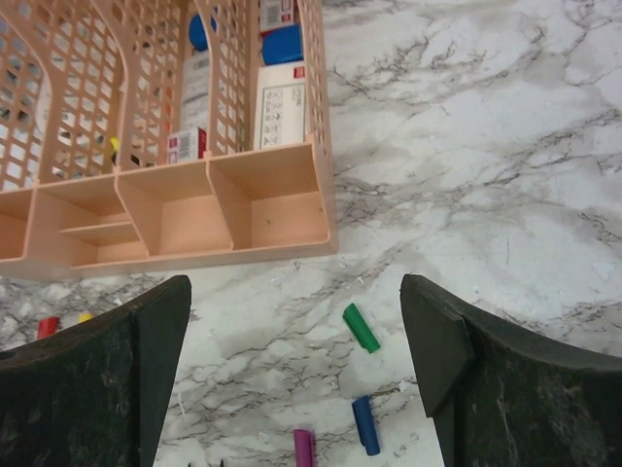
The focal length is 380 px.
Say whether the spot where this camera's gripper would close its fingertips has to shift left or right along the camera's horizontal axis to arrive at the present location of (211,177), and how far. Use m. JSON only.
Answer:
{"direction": "left", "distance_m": 0.070}

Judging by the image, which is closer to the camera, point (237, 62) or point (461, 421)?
point (461, 421)

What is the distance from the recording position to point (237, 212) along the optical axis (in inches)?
13.04

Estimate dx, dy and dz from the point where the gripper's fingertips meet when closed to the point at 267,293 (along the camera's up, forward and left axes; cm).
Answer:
(-3.4, 19.5, 3.4)

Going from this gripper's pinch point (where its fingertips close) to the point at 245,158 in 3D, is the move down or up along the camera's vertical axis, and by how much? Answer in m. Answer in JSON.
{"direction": "up", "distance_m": 0.076}

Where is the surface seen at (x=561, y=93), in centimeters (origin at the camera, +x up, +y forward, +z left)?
(12.5, 33.4, -21.9)

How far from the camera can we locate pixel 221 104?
0.353 metres

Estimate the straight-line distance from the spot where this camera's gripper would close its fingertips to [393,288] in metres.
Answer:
0.190

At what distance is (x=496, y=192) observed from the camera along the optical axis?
1.062ft

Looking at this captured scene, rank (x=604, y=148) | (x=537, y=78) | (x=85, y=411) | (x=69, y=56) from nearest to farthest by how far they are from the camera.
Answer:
(x=85, y=411), (x=604, y=148), (x=537, y=78), (x=69, y=56)

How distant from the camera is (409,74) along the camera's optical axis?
1.217 feet

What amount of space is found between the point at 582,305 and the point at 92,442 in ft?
1.070

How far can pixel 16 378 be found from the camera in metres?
0.060

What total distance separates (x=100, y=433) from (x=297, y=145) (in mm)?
222

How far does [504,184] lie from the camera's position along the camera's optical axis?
324mm

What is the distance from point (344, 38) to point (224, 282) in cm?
27.9

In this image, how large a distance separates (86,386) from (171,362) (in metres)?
0.050

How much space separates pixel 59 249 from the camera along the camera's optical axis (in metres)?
0.336

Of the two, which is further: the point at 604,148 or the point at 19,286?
the point at 19,286

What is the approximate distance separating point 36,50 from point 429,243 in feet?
1.255

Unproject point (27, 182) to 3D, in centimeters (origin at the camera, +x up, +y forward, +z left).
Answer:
(5.6, 39.8, 30.0)

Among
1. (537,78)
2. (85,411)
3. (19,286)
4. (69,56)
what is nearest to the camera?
(85,411)

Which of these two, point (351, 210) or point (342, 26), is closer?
point (351, 210)

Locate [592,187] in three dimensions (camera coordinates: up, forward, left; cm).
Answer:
(3.9, 30.8, -22.8)

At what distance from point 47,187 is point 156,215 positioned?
0.089 m

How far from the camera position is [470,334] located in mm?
89

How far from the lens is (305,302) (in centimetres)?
33.5
